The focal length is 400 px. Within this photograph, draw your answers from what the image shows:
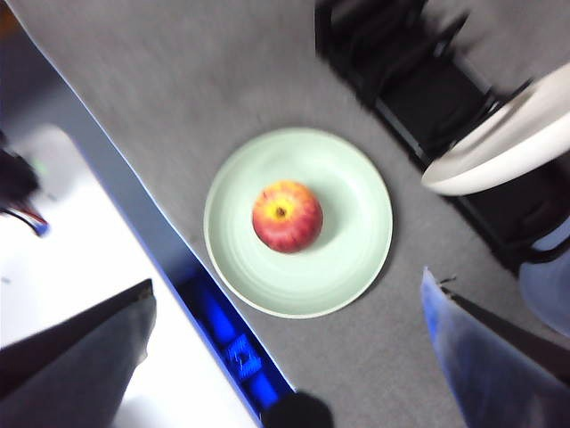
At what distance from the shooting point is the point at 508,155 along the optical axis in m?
0.27

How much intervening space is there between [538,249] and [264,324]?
0.29 metres

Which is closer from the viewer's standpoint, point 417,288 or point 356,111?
point 417,288

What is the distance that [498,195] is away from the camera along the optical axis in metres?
0.43

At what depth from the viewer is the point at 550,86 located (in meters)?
0.33

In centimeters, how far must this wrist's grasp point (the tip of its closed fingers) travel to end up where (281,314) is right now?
28.7

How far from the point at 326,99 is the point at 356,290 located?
0.746 ft

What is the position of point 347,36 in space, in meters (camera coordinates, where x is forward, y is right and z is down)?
(0.457, 0.063, -0.200)

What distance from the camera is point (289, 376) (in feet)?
1.36

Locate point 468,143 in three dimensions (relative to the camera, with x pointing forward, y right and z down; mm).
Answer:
(357, 156, -62)

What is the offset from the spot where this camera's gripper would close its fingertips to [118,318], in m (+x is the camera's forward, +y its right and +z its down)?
(-0.030, -0.044, 0.001)

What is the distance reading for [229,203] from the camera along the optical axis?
0.45 m

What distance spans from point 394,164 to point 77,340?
41.4cm

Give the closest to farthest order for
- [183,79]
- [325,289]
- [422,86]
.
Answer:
[325,289] < [422,86] < [183,79]

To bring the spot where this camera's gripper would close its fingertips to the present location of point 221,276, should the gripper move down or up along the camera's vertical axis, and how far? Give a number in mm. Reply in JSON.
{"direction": "down", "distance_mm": 40}

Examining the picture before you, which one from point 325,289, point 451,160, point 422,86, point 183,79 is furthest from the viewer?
point 183,79

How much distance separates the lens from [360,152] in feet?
1.52

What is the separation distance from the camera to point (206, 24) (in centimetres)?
51.0

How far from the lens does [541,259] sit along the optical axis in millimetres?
402

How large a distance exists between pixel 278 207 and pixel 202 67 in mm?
228

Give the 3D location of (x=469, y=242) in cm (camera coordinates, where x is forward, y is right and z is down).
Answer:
(43.4, 19.1, 3.2)

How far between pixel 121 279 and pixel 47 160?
0.17m

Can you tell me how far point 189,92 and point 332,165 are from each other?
20.0cm

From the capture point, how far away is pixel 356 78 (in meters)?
0.45

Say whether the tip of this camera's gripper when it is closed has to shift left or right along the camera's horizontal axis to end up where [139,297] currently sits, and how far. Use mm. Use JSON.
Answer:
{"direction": "left", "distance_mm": 43}

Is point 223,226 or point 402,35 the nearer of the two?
point 223,226

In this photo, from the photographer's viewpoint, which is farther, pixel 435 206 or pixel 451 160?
pixel 435 206
